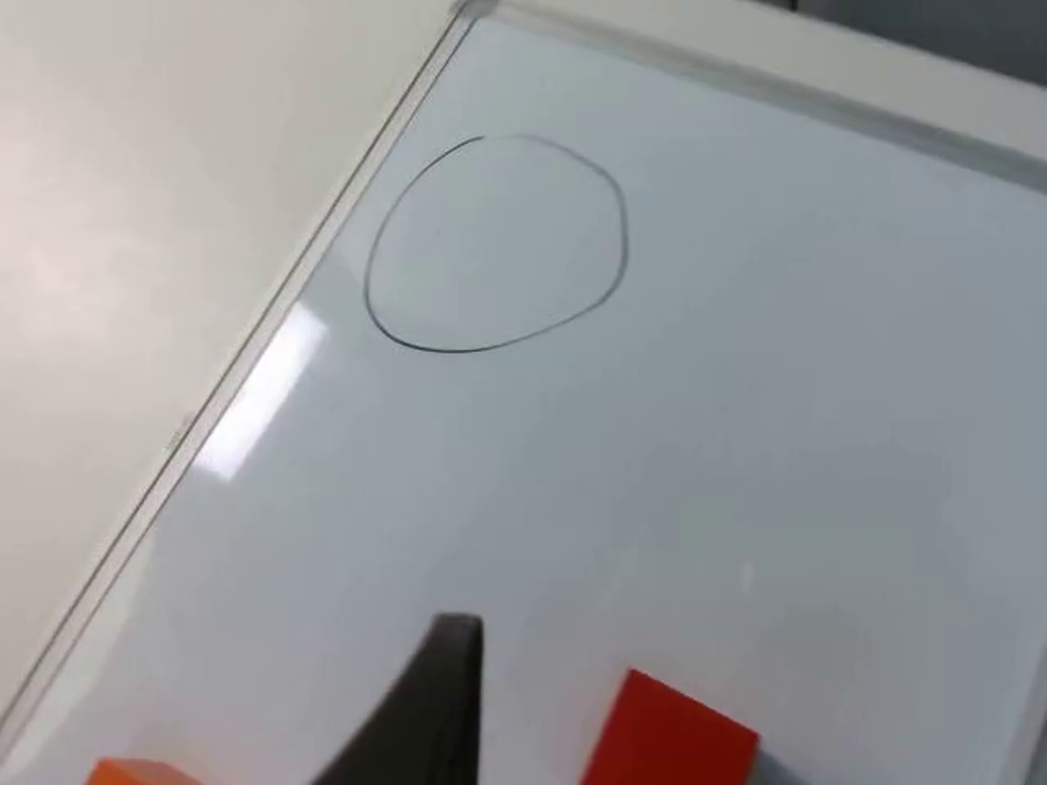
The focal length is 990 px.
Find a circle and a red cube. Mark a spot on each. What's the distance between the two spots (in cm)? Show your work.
Circle: at (496, 241), depth ≈ 48.6 cm
Red cube: at (674, 735), depth ≈ 35.1 cm
Offset in the image plane ≈ 20.9 cm
Depth offset = 48.6 - 35.1 = 13.5 cm
Total distance = √(offset in the image plane² + depth offset²) = √(20.9² + 13.5²) = 24.9 cm
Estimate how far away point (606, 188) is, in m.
0.487
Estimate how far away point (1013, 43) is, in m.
0.543
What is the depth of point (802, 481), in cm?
41.8
